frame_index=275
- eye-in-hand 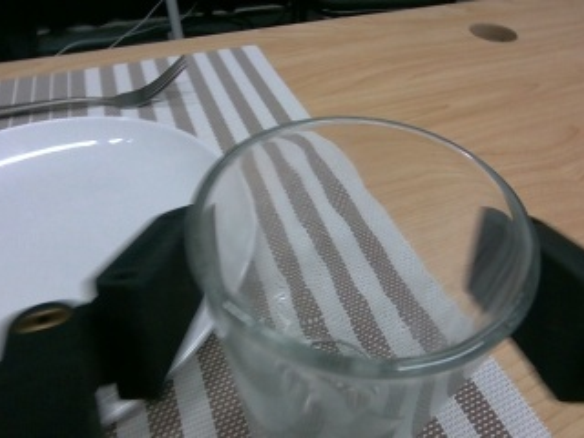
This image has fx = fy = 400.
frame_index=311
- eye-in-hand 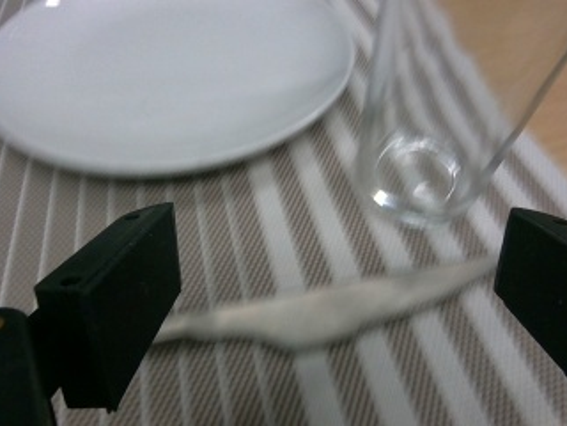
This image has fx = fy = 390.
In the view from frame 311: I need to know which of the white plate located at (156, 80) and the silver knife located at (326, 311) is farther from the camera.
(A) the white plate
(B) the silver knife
(A) the white plate
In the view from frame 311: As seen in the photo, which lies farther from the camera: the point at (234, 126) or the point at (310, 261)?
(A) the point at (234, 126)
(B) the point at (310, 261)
(A) the point at (234, 126)
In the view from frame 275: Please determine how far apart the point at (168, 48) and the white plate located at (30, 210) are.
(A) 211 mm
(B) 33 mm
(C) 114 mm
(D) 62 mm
(A) 211 mm
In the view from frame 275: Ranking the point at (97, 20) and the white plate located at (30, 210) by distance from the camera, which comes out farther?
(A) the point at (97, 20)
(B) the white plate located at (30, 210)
(A) the point at (97, 20)
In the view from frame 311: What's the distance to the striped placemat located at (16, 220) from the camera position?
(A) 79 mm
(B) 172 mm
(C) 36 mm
(B) 172 mm
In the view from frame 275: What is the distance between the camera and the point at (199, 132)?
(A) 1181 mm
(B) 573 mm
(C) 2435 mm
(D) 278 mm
(D) 278 mm
